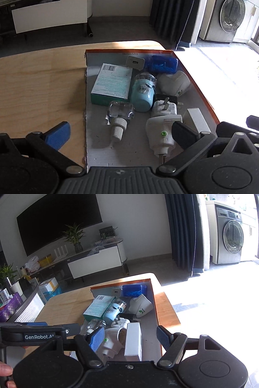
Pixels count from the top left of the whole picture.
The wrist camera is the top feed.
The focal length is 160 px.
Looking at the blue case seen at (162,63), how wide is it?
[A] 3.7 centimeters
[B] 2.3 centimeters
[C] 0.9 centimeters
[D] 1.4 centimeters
A
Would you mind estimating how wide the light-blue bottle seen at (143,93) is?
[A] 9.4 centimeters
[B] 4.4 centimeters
B
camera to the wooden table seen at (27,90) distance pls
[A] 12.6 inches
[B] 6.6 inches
A
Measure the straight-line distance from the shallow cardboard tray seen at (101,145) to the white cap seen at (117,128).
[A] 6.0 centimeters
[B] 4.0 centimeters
B
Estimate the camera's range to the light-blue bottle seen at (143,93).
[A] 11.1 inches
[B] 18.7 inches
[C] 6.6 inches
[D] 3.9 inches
A
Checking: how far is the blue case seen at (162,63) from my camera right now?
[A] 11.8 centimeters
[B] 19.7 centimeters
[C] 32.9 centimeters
C
